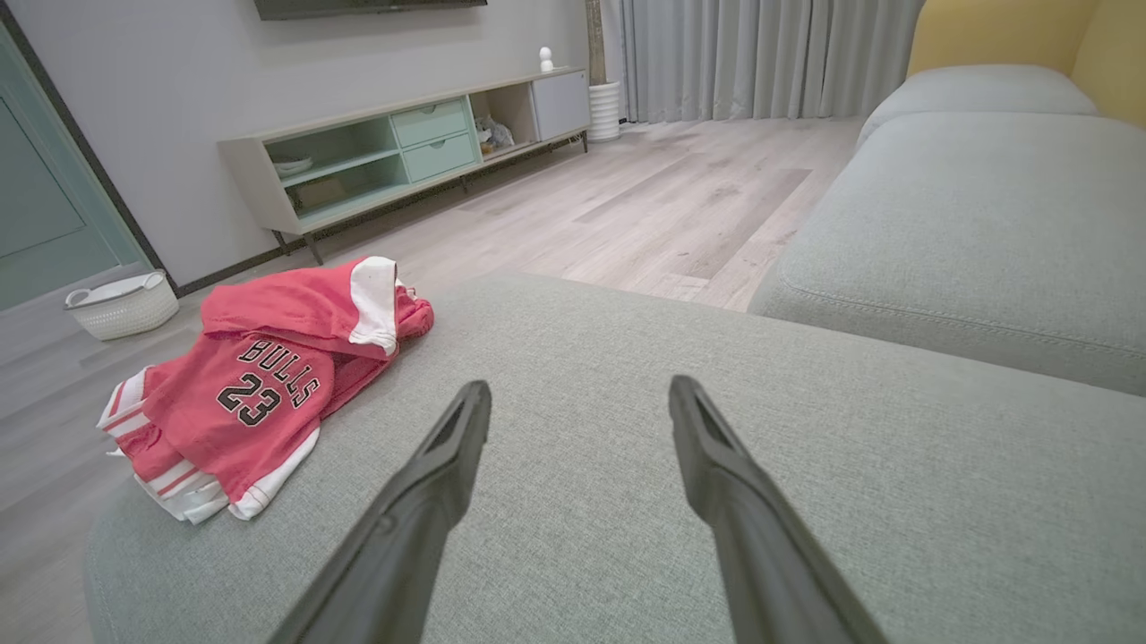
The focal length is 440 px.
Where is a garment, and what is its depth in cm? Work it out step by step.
Pixel: (212, 419)
Edges: (147, 490), (380, 258)
Size in pixels = √((380 − 147)² + (490 − 258)²) = 329 px
Physical size ≈ 24.5 cm
Depth = focal length × physical size / size in pixels = 440 × 24.5 / 329 = 32.8 cm
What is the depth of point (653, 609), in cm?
20.0
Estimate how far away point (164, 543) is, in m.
0.296
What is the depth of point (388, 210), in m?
2.358
